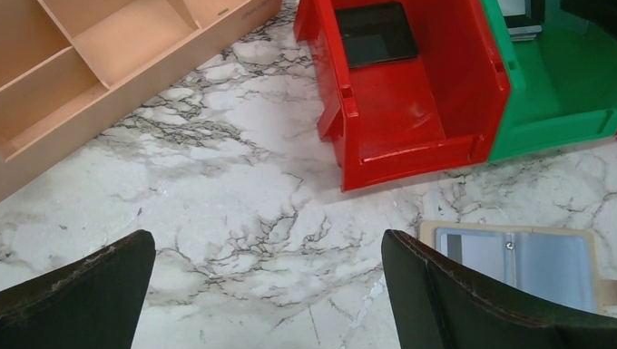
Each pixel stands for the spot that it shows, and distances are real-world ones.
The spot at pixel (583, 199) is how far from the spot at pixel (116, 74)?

40.4 cm

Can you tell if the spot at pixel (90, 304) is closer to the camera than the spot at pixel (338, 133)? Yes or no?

yes

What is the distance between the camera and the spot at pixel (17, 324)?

6.8 cm

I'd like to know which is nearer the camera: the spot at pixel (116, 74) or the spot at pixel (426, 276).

the spot at pixel (426, 276)

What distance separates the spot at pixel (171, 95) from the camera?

31.6 cm

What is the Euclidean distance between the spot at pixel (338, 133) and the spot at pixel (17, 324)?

24.6 cm

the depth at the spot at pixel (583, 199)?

35.7 cm

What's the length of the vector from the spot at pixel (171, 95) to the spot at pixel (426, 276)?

27.0 cm

